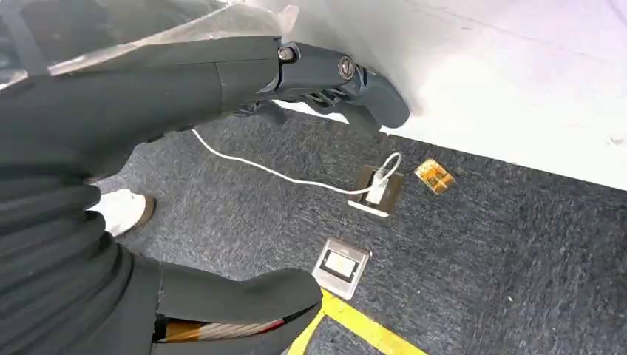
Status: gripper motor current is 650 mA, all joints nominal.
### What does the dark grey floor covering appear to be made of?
The floor covering appears to be made of carpet.

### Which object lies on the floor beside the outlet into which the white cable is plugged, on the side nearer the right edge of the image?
A small orange-gold packet

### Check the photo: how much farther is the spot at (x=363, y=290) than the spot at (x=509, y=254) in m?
The spot at (x=363, y=290) sits 0.078m further back.

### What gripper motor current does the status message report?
The status message reports a gripper motor current of 650 mA.

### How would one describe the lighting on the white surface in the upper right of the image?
Bright, nearly overexposed

